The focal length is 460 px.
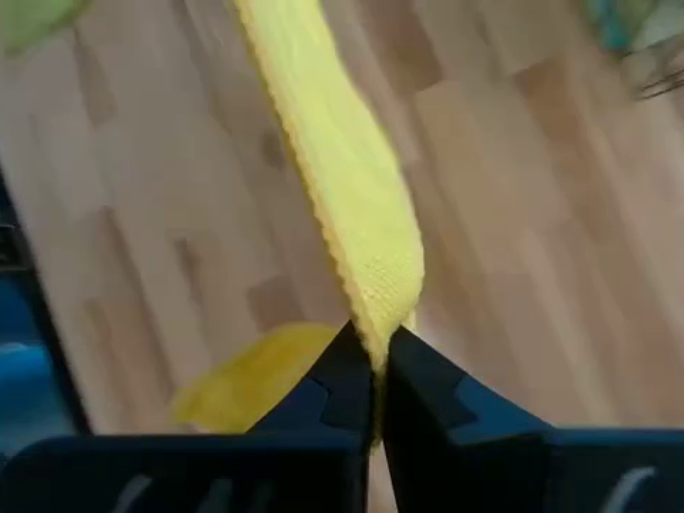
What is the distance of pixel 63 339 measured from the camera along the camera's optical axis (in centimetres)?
41.7

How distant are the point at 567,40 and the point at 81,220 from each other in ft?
1.424

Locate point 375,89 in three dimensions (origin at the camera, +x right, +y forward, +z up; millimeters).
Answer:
(27, 375, 136)

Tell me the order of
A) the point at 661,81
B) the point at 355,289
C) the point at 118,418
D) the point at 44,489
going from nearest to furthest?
the point at 44,489, the point at 355,289, the point at 661,81, the point at 118,418

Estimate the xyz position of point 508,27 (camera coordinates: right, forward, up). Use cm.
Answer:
(12.9, 35.9, 17.8)

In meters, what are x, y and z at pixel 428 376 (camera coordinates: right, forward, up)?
(0.014, 0.074, -0.019)

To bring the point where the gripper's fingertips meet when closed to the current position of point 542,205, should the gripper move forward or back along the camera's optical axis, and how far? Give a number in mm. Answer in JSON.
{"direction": "forward", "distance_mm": 247}

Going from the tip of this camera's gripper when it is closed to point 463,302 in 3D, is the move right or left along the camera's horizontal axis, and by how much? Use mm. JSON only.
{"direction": "right", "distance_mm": 87}

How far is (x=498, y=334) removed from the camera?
362mm

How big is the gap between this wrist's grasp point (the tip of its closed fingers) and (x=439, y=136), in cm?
29.0

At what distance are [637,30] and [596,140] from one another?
0.078 meters

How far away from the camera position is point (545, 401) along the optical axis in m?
0.357

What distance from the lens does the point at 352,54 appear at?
37.7 cm

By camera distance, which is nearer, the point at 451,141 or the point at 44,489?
the point at 44,489

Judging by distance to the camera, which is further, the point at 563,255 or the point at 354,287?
the point at 563,255

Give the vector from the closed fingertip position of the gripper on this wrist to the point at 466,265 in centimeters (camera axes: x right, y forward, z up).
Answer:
(9.0, 25.6, 1.1)

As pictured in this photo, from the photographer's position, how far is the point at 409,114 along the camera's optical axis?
37.0cm

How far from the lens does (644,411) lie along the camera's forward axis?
1.138ft

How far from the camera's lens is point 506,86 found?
14.16 inches

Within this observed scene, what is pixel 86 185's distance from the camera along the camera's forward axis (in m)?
0.413

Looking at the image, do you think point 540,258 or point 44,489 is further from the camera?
point 540,258

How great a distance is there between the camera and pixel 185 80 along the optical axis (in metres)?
0.398

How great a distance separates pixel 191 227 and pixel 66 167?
0.448ft

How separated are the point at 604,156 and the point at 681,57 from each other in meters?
0.088

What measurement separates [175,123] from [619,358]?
406mm

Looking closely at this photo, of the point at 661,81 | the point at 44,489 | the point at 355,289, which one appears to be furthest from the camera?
the point at 661,81

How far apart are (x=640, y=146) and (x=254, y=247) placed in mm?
309
